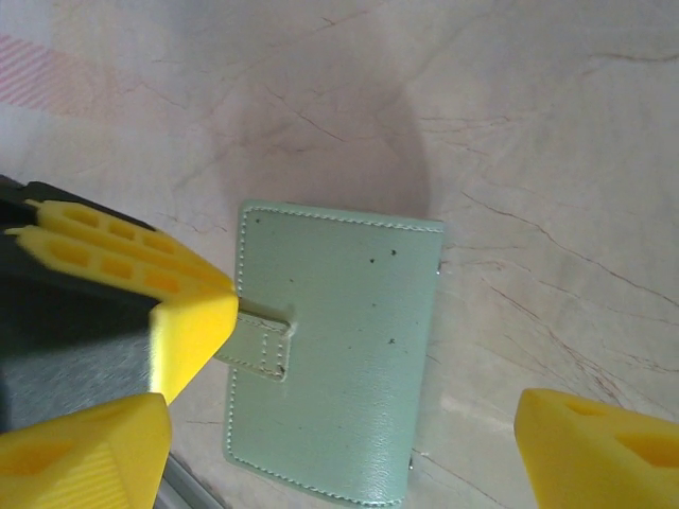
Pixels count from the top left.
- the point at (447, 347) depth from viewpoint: 149 millimeters
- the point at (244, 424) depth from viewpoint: 160 millimeters
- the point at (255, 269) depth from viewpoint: 150 millimeters
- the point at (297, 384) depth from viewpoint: 148 millimeters
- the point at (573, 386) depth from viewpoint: 124 millimeters
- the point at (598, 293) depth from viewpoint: 119 millimeters
